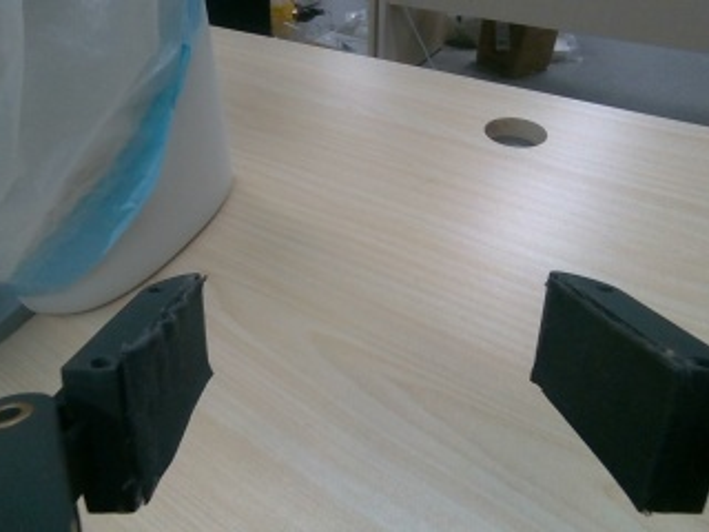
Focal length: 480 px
Query: Say how far the surface at column 568, row 105 is from the surface at column 519, row 428.
A. 32.4 centimetres
B. 10.1 centimetres
C. 18.0 centimetres
Result: A
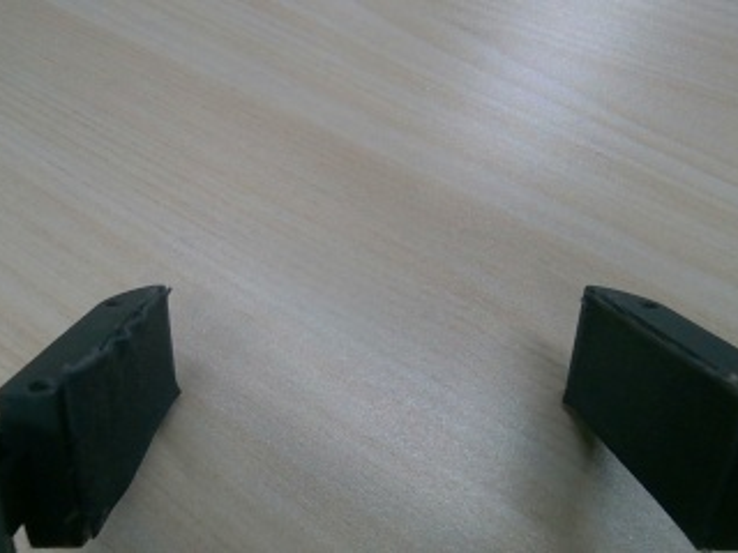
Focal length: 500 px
Query: Say how far the surface at column 407, row 100 is from the surface at column 656, row 77.
A. 1.9 centimetres
B. 3.8 centimetres
C. 7.7 centimetres
Result: C
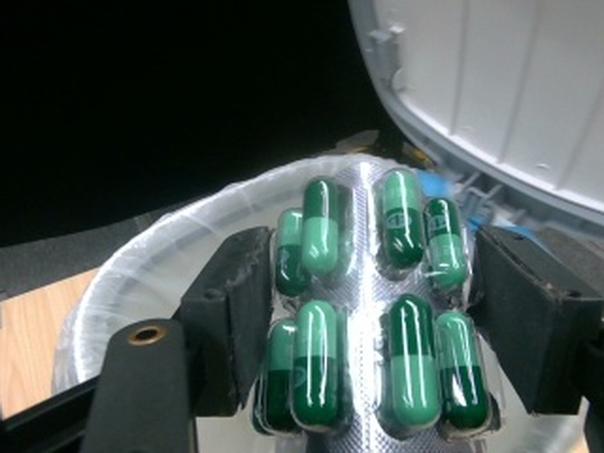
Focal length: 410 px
Query: Say how far the surface at column 284, row 197 is from the surface at column 306, row 391.
A. 10.6 centimetres
B. 3.4 centimetres
C. 6.0 centimetres
D. 18.7 centimetres
Result: D
